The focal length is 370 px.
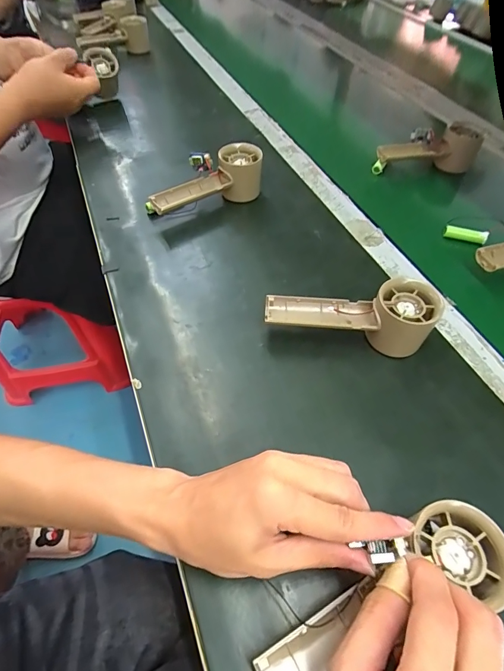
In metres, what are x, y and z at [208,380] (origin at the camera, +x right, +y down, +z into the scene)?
(-0.040, 0.042, 0.342)

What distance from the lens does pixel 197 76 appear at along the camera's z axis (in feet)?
2.55

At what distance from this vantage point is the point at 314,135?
148.2cm

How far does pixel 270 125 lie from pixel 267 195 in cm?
21.6

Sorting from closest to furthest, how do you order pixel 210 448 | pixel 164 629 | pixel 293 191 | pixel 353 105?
pixel 210 448 → pixel 164 629 → pixel 293 191 → pixel 353 105

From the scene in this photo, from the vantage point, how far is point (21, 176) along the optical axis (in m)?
0.69

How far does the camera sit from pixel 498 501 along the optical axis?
11.17 inches

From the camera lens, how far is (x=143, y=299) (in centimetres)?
40.8

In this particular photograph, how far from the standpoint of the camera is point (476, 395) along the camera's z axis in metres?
0.34

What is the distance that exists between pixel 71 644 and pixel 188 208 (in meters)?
0.49

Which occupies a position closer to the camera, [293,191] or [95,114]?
[293,191]

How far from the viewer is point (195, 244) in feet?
1.52

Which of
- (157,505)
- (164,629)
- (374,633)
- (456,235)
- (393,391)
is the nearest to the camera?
(374,633)

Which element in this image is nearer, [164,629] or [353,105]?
[164,629]

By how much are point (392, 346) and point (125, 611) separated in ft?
1.25

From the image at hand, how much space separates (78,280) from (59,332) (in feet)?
2.20

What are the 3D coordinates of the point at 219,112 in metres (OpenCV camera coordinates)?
(-0.063, -0.436, 0.723)

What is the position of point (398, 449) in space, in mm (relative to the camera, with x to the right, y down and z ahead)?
(121, 94, 307)

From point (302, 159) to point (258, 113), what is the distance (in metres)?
0.17

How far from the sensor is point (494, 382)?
1.144 ft

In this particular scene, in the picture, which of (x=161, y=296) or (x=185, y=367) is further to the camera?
(x=161, y=296)

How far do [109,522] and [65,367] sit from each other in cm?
94.3

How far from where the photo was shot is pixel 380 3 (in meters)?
1.34
